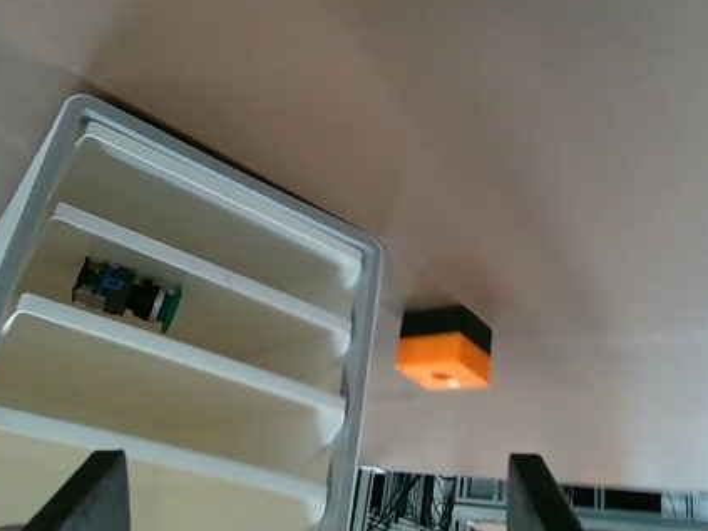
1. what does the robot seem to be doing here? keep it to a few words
sorting parts into a tray
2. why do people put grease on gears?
it cuts down friction so the gears wear out more slowly.
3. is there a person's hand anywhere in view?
no, no hand in sight
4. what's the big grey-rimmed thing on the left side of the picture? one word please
tray
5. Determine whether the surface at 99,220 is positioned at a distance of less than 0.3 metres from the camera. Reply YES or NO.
NO
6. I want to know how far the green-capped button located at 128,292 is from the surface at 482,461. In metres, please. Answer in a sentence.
The distance is about 0.999 metres.
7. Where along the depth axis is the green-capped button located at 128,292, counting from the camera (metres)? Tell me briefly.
0.497 metres from the camera.
